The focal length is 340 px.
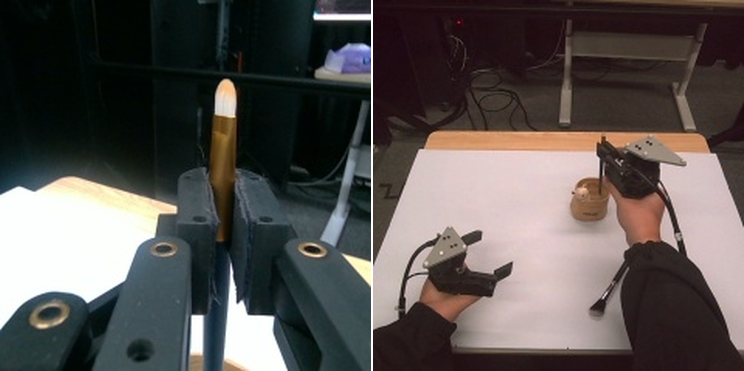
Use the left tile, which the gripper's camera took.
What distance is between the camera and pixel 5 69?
120.0 centimetres

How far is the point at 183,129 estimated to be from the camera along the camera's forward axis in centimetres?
155.9

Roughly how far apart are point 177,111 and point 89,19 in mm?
505

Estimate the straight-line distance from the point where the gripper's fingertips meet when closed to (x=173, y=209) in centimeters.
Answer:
40.3

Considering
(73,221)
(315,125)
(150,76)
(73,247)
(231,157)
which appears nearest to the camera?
(231,157)

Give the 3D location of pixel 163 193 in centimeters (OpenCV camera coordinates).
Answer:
(-10.6, 4.0, 159.4)

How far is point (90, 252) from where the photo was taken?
40.2 centimetres

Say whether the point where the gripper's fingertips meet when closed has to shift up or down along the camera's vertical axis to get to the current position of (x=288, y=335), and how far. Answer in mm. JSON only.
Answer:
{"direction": "down", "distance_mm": 26}

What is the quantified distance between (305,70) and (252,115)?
50.9cm

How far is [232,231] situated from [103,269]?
1.008 feet

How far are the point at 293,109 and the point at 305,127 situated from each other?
0.44 m

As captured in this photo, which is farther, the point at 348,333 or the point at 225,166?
the point at 225,166

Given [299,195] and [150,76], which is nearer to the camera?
[150,76]

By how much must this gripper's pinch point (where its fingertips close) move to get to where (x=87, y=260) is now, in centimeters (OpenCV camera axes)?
(-12.3, 8.0, 27.7)

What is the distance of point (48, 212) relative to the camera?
0.48 metres

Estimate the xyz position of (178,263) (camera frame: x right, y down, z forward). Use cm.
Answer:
(-0.1, 1.6, 6.7)

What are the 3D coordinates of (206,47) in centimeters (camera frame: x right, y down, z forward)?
(11.0, -73.2, 177.1)

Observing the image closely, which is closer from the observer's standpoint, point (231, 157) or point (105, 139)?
point (231, 157)

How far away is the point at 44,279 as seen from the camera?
36.5 centimetres

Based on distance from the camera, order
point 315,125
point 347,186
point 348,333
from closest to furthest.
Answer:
point 348,333
point 347,186
point 315,125

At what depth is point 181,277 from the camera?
0.207ft

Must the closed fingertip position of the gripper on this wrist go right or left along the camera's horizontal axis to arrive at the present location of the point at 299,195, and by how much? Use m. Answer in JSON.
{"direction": "right", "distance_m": 0.643}

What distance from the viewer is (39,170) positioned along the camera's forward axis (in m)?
1.42

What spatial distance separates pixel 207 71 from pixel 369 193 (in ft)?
4.40

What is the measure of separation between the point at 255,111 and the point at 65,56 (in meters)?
0.99

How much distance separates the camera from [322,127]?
1815 millimetres

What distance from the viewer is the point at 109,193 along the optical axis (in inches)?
22.28
